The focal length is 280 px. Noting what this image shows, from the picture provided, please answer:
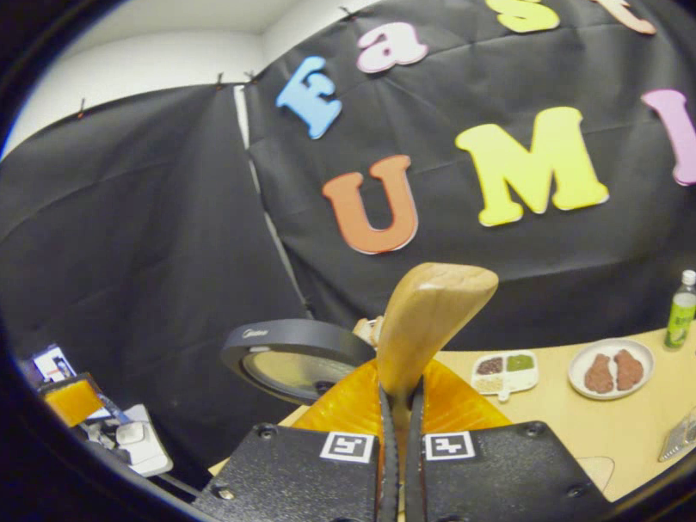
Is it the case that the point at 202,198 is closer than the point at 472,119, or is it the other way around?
the point at 472,119

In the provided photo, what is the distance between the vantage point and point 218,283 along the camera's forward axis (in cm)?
102.5

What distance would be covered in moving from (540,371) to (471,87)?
0.863m

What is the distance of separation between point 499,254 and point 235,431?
152.5cm

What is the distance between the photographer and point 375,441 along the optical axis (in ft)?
0.223

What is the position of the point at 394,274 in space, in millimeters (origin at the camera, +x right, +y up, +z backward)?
(145, -50, -858)

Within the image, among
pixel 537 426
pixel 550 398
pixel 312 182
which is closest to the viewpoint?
pixel 537 426

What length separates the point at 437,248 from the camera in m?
0.758

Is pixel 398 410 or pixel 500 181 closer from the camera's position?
pixel 398 410

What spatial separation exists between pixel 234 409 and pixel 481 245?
1.371 meters

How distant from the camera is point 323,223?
36.62 inches

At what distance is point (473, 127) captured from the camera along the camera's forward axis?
0.600 meters

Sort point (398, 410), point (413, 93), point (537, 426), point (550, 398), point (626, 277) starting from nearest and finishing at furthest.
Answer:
point (537, 426) → point (398, 410) → point (550, 398) → point (626, 277) → point (413, 93)

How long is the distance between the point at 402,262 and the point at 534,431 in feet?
2.581

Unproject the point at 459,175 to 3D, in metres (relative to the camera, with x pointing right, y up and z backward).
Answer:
(0.295, 0.264, -0.664)

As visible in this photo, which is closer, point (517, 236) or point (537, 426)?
point (537, 426)

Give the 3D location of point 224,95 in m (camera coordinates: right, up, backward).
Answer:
(-0.613, 0.825, -0.948)

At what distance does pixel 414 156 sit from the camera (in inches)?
28.35

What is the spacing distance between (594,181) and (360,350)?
69.6 cm

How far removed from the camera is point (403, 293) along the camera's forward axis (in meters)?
0.095

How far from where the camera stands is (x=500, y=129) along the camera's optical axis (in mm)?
561

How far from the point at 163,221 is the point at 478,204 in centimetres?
121.4

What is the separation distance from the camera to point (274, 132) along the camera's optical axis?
3.089ft
